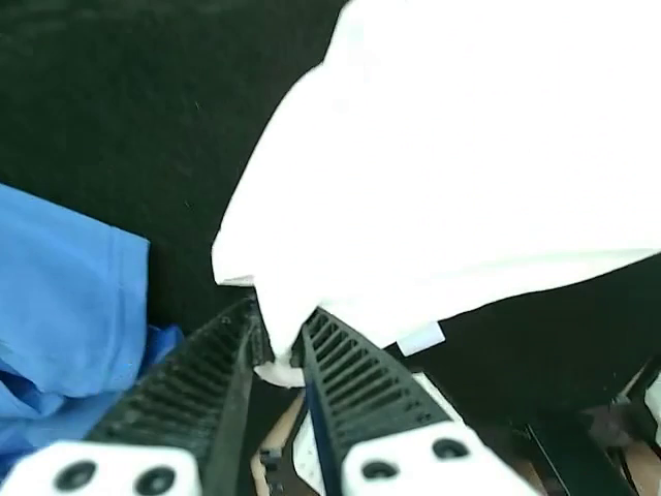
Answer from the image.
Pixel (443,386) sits 266 mm from the camera.
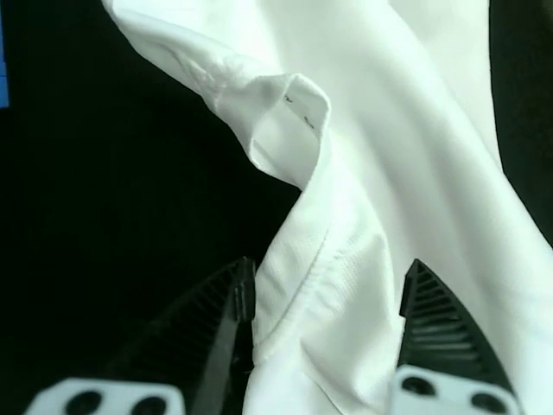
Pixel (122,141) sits 189 mm from the camera.
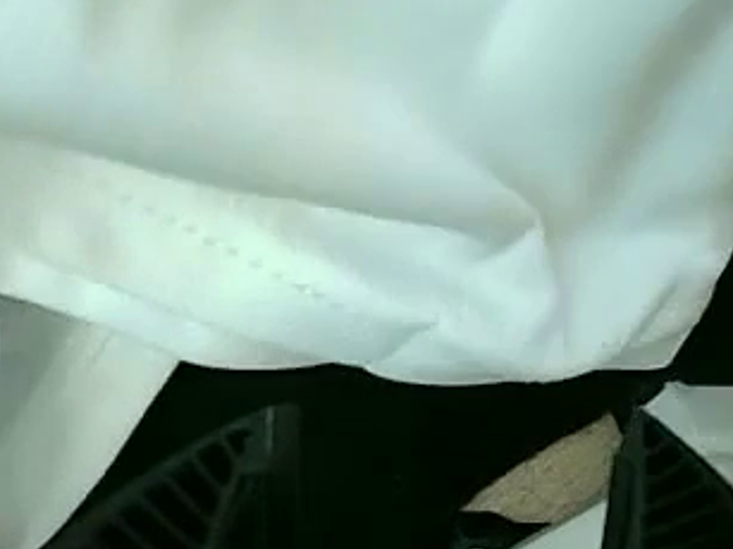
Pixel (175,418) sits 193 mm from the camera.
